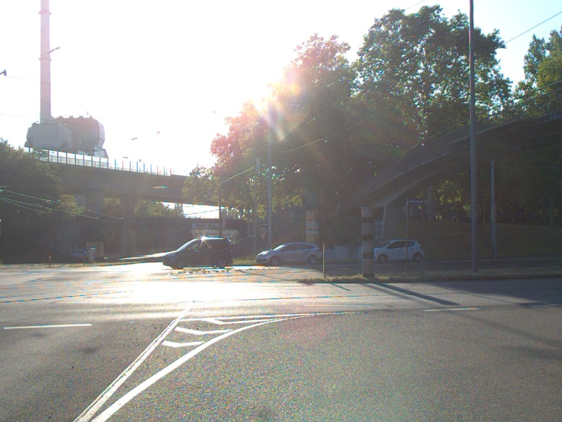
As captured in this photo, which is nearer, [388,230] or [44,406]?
[44,406]

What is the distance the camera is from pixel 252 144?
7203cm

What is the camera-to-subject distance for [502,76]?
6911 cm

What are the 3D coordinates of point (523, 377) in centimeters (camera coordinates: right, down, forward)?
(278, 182, 842)

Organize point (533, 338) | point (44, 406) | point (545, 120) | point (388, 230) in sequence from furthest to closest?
point (388, 230), point (545, 120), point (533, 338), point (44, 406)

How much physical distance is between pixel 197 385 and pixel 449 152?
128ft

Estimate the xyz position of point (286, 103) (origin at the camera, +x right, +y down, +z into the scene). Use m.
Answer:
(0.56, -10.02, 72.31)

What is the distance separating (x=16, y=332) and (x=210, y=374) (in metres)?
5.30

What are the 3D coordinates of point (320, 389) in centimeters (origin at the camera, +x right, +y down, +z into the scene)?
(40, 175, 756)

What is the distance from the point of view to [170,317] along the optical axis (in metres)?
14.6

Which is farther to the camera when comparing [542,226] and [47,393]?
[542,226]

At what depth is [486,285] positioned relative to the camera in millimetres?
23765

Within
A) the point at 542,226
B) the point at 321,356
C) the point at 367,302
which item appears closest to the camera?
the point at 321,356

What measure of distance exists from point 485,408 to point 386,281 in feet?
61.2

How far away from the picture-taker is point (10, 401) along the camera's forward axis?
704 cm

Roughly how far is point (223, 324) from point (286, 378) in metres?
5.16

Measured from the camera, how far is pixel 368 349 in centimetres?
1046

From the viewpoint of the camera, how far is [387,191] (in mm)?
63938

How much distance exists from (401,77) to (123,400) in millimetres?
64243

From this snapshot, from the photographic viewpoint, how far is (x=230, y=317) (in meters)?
14.5

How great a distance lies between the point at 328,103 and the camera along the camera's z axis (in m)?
72.6

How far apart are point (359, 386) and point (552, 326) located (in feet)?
22.8

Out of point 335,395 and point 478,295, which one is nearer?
point 335,395
